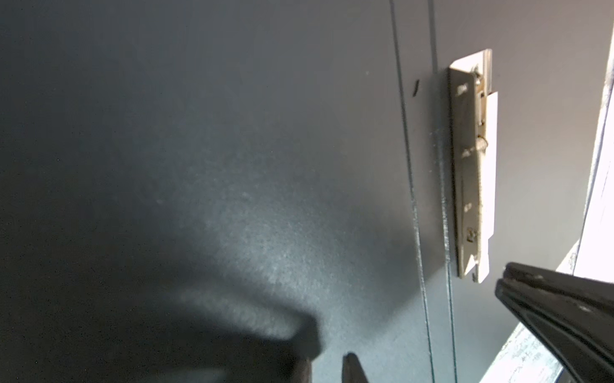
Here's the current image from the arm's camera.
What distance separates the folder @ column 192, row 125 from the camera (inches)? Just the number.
2.5
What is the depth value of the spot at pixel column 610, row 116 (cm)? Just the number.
25.8
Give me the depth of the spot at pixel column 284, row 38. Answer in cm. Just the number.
7.1
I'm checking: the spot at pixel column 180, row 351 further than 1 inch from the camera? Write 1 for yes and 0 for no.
1
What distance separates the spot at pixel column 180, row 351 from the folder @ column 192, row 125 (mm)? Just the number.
51
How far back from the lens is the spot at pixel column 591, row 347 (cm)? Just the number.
8.8
